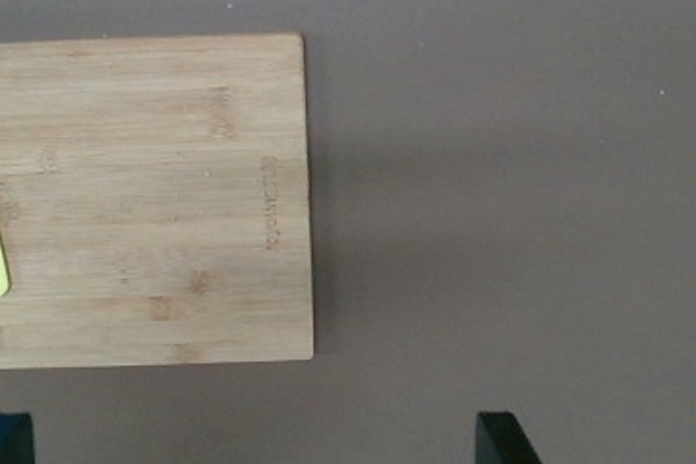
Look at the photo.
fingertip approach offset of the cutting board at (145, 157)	36.3 cm
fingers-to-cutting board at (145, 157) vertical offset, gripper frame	2.2 cm up
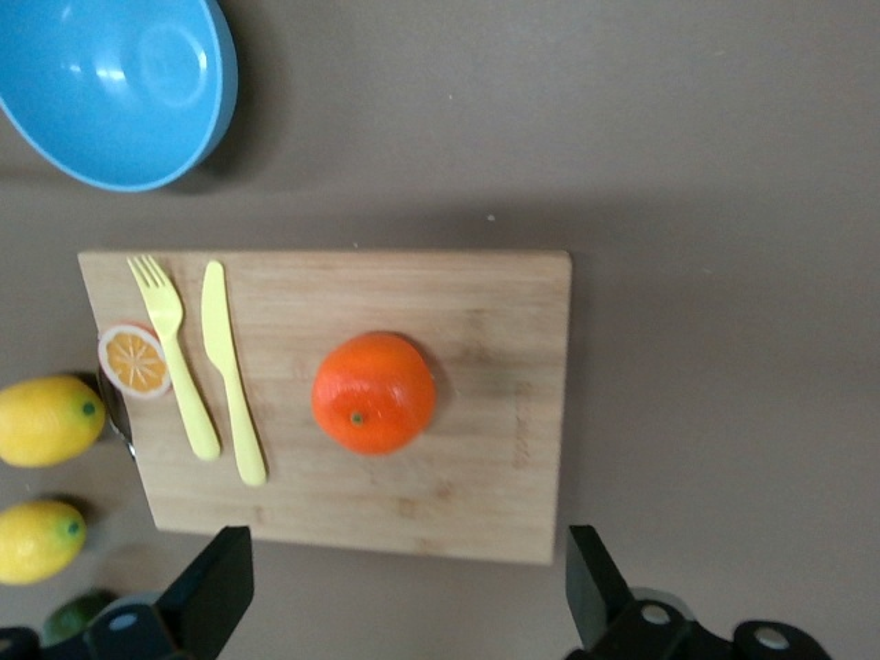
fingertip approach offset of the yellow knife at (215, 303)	20.0 cm
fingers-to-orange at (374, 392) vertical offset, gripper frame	1.7 cm up
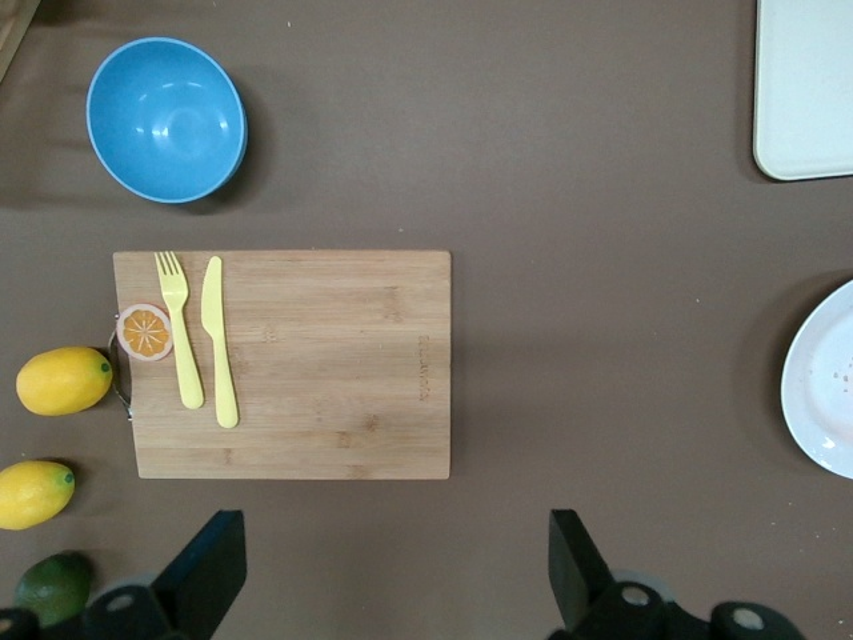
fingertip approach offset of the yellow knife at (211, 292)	34.9 cm
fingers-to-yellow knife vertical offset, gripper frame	6.4 cm up
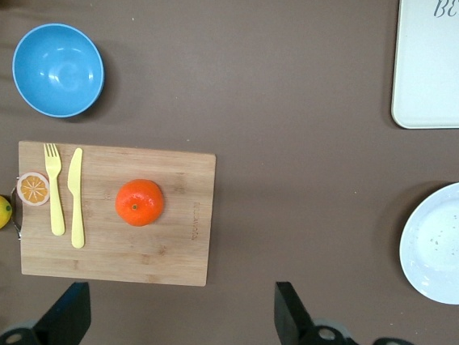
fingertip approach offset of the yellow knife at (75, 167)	36.6 cm
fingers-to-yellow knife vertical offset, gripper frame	3.5 cm up
